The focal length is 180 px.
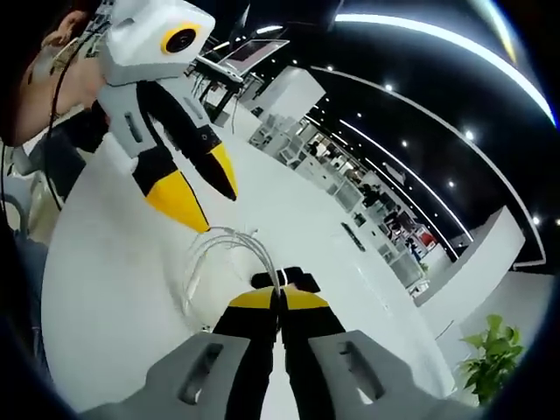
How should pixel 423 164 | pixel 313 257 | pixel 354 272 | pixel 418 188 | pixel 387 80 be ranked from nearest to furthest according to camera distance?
pixel 313 257 < pixel 354 272 < pixel 387 80 < pixel 423 164 < pixel 418 188

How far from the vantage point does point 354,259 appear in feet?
1.77

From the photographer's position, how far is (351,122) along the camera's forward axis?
4.51 m

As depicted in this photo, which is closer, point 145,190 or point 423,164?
point 145,190

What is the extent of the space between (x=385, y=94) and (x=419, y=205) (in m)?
3.20

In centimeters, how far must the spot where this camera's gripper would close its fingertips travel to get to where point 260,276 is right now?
7.5

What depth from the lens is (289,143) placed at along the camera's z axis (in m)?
3.52

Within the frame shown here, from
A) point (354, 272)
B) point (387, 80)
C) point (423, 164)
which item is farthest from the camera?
point (423, 164)

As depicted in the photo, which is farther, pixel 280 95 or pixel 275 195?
pixel 280 95

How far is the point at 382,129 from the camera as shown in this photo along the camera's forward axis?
372.8 centimetres

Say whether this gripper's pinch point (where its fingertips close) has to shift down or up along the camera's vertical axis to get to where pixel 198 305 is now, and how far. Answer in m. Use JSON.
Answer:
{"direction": "down", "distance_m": 0.025}

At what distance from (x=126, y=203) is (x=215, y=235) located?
0.363 feet

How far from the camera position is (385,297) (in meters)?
0.48

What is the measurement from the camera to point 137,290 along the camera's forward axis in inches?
3.86

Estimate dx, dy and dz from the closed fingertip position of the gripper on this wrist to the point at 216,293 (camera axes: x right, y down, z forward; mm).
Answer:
(-68, 22, 24)

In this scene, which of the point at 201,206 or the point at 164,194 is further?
the point at 201,206

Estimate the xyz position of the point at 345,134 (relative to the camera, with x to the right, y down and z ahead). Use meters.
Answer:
(1.960, -2.192, 4.875)

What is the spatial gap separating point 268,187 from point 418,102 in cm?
317.6

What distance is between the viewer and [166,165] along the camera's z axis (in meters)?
0.10

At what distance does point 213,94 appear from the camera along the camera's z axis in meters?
1.53

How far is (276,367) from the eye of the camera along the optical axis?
123 mm

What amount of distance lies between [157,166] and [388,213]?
528.5cm

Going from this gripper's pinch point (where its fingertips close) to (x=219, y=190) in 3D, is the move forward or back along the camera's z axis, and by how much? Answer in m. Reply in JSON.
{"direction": "forward", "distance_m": 0.031}

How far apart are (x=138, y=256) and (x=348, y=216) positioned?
1.18 metres

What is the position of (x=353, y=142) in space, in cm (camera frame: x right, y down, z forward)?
(219.7, -194.4, 482.5)

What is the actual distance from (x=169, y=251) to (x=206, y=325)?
0.07m

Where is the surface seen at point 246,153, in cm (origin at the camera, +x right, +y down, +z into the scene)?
(-10.0, -17.4, 55.8)
